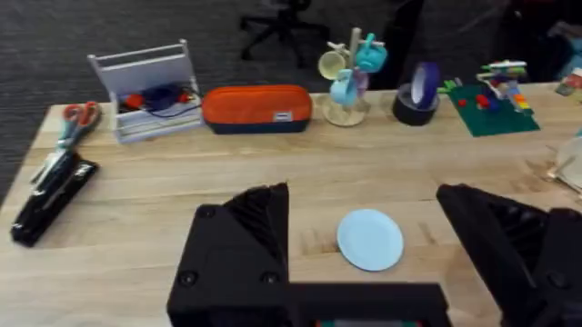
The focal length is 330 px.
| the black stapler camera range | 59.3 centimeters |
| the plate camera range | 58.5 centimeters |
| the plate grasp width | 11.8 centimeters |
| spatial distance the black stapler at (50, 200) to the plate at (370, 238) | 57.5 centimeters |
